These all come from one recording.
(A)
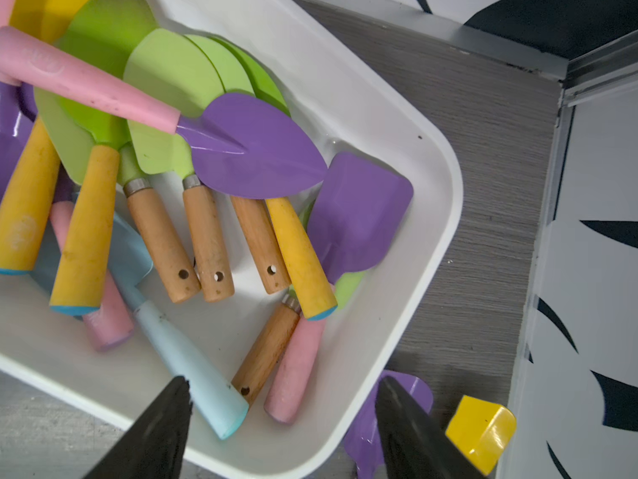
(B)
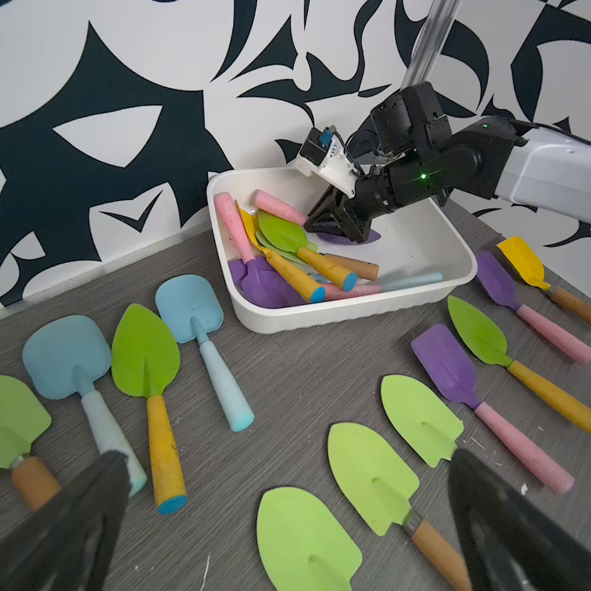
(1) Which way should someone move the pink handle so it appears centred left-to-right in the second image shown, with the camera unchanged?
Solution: Left.
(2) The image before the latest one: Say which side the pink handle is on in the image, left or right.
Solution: Left.
